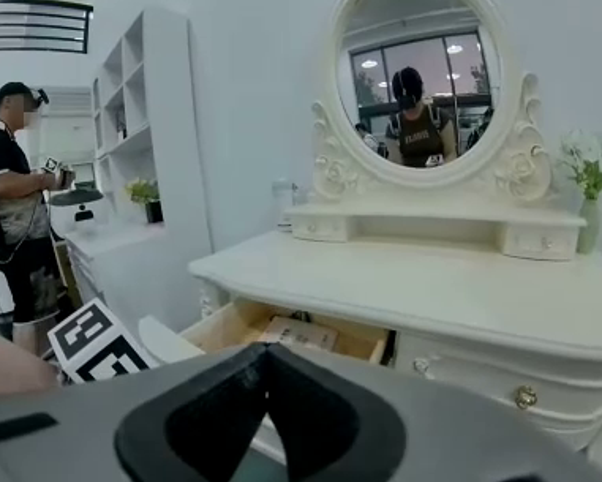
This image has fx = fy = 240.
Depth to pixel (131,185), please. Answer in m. roughly 1.030 m
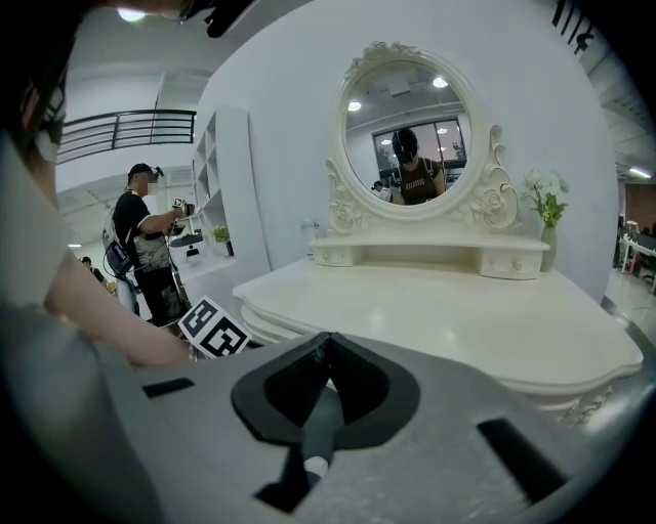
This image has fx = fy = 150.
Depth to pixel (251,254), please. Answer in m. roughly 1.020 m
